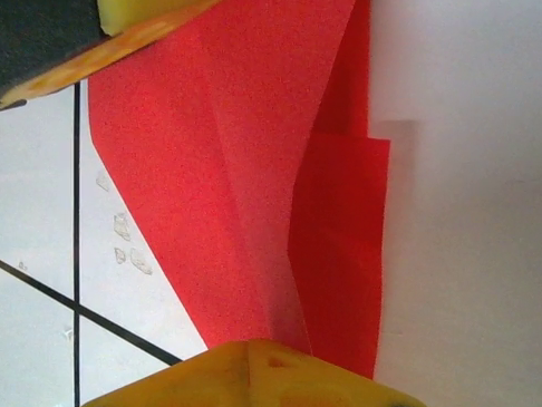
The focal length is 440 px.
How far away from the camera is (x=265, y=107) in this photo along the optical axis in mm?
100

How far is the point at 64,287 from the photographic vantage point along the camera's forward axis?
166 millimetres

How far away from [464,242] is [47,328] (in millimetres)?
167

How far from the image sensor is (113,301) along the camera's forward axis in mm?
148

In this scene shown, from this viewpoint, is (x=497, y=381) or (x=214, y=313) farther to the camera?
(x=214, y=313)

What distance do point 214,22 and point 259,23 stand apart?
0.53 inches

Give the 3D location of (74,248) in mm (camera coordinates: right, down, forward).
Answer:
(-73, 17, 159)

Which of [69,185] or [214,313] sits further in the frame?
[69,185]

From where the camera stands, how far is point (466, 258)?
0.269 ft

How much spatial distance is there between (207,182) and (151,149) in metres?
0.023

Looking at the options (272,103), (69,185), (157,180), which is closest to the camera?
(272,103)

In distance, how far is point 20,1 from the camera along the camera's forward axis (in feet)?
0.232

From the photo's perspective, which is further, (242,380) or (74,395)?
(74,395)

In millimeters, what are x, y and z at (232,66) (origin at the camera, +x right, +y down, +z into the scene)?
(-9, -33, 104)

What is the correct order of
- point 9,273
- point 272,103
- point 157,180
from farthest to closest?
point 9,273 > point 157,180 > point 272,103

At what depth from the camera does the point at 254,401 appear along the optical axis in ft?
0.216

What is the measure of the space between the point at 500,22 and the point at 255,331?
8.2 centimetres

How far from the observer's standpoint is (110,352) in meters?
0.152

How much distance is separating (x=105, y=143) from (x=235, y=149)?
0.056 m

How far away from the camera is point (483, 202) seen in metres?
0.080

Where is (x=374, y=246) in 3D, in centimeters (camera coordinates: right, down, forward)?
(2.1, 0.9, 9.0)

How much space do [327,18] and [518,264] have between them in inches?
2.28

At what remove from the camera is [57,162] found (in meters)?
0.160
